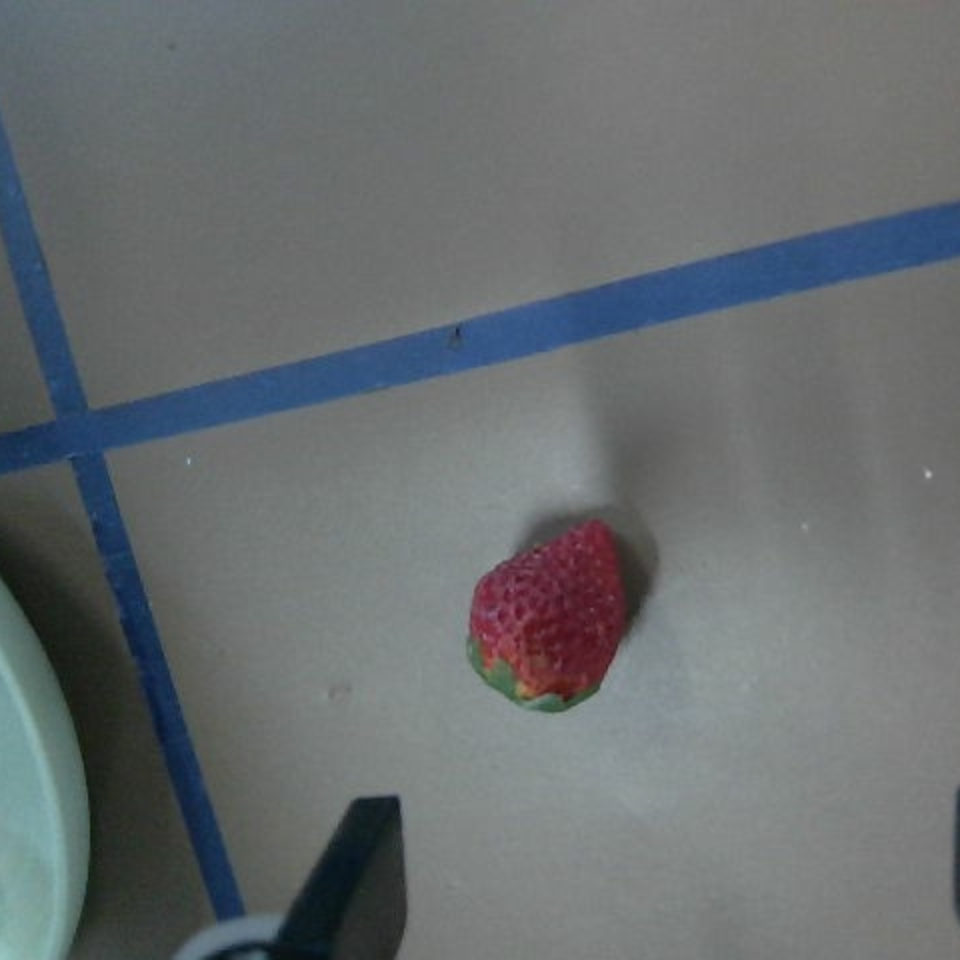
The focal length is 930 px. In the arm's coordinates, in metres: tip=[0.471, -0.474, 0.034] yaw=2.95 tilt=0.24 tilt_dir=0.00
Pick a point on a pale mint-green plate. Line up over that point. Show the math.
Pale mint-green plate: pixel (25, 831)
Where the gripper would land: (706, 721)
Gap right in the picture ≈ -0.176 m
Gap up in the picture ≈ -0.040 m
Picture right, in the arm's axes = (cos(yaw), sin(yaw)) = (cos(2.95), sin(2.95)) = (-0.982, 0.190)
Picture up, in the arm's axes = (-sin(yaw), cos(yaw)) = (-0.190, -0.982)
Move = gap right * picture right + gap up * picture up = -0.176 * (-0.982, 0.190) + (-0.040) * (-0.190, -0.982) = (0.180, 0.006) m
Goal = tip + move = (0.471, -0.474) + (0.180, 0.006) = (0.651, -0.468) m
Distance to move = sqrt(0.180^2 + 0.006^2) = 0.180 m
Lined up to begin with (within 0.02 m)? 0.180 >= 0.02, so no
